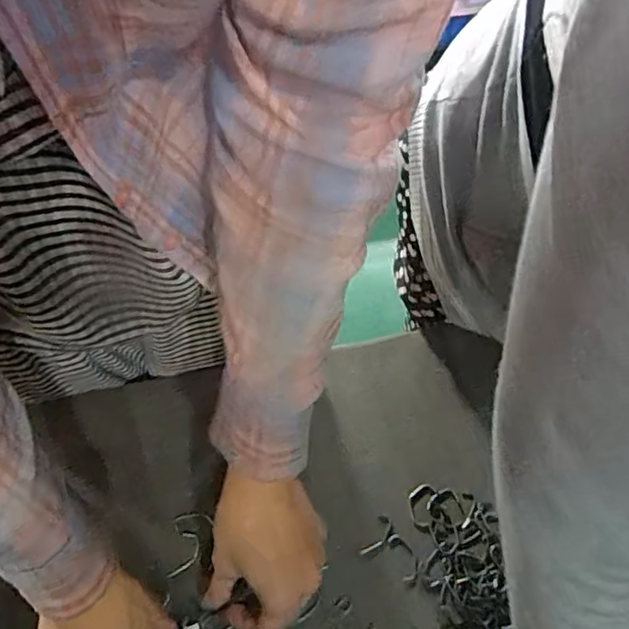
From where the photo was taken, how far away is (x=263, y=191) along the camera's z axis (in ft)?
0.910

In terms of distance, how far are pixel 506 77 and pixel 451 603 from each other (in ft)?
1.200

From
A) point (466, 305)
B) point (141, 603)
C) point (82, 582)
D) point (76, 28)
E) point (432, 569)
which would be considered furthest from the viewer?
point (466, 305)

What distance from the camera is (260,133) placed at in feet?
0.865

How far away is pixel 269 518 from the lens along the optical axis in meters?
0.359

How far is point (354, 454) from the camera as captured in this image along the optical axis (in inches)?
19.71

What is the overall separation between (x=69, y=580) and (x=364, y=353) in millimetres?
323

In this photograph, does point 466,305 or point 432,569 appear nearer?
point 432,569

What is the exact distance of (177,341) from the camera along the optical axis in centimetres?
50.6

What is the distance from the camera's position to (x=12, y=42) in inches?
7.27

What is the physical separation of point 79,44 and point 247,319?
6.05 inches

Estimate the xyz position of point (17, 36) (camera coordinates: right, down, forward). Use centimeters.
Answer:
(-9.3, -8.7, 18.5)

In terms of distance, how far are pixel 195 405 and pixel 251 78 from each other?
34.2 centimetres

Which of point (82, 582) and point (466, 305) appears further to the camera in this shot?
point (466, 305)

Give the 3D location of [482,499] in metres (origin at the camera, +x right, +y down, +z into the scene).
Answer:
(0.136, 0.150, 0.478)

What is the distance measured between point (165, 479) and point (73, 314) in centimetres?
18.3

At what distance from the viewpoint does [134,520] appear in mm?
470

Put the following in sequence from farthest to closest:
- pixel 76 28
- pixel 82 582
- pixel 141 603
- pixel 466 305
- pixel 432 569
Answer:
pixel 466 305 > pixel 432 569 > pixel 141 603 > pixel 82 582 > pixel 76 28

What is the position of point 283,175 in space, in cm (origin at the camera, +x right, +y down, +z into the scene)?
(-1.4, -6.4, 27.2)

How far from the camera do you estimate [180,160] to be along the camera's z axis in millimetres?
322

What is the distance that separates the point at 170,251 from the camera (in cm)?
34.4

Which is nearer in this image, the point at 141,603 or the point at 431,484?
the point at 141,603

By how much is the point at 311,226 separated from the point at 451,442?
0.294 metres
